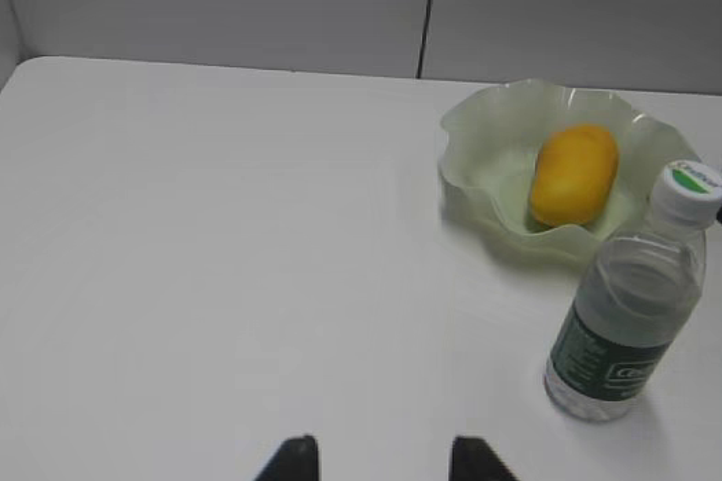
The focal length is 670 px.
In image coordinates where y increases downward, which object has the smaller y value: the bottle at (637, 296) or the mango?
=> The mango
If the centre marker had to be moved to sit on the mango, should the marker go left or right?
=> Right
Reading the image from its top edge downward, does the mango come before the bottle at (637, 296)?
=> Yes
Is the right half of the image free of the mango?
=> No
